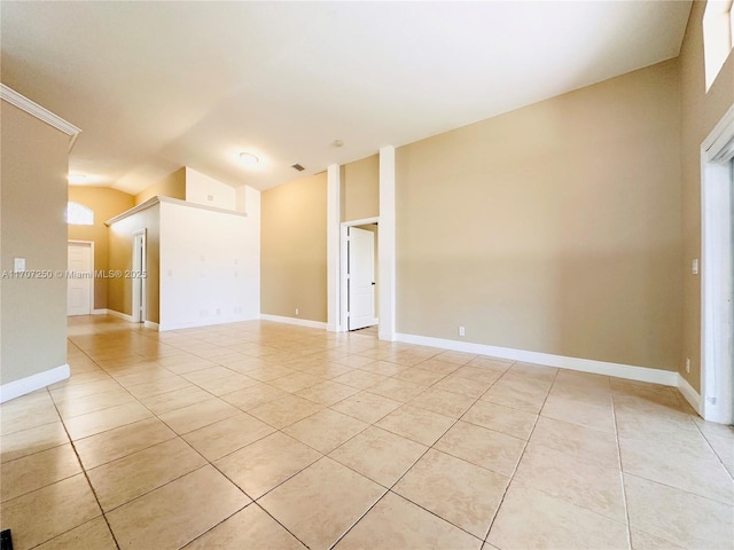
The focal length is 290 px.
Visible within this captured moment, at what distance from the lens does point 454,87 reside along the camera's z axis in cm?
348

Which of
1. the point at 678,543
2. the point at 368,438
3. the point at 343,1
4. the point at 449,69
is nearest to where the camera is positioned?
the point at 678,543

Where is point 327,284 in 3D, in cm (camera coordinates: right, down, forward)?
(-82, 20, 595)

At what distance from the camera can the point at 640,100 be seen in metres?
2.99

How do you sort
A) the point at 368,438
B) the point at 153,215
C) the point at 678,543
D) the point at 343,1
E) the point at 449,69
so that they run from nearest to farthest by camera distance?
the point at 678,543 → the point at 368,438 → the point at 343,1 → the point at 449,69 → the point at 153,215

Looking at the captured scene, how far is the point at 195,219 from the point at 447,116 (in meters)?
5.50

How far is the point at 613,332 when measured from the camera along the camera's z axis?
314 centimetres

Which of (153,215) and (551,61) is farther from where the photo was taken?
(153,215)

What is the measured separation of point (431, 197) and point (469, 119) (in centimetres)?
115

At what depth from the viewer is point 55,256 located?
2979 mm

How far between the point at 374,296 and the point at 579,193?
4184 millimetres

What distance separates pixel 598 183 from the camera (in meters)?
3.21

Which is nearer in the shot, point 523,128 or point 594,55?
point 594,55

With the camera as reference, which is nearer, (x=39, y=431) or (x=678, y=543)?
(x=678, y=543)

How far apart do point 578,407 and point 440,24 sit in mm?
3655

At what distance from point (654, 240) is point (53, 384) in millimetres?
6279

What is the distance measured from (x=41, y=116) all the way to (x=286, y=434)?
3832 millimetres

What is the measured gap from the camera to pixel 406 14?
2.65m

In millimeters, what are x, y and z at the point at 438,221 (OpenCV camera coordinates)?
(1097, -816, 4395)

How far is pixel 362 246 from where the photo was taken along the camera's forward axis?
6.12 m

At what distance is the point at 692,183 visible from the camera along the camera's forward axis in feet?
8.30

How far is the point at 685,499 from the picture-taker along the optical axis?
140 cm

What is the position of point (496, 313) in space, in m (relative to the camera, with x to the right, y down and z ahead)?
(1.74, 0.52, 3.87)
